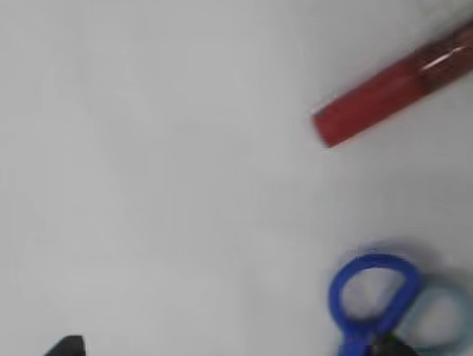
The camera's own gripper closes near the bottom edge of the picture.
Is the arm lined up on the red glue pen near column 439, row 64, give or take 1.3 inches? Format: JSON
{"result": false}

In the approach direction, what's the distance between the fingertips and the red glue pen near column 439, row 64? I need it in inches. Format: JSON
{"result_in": 2.8}

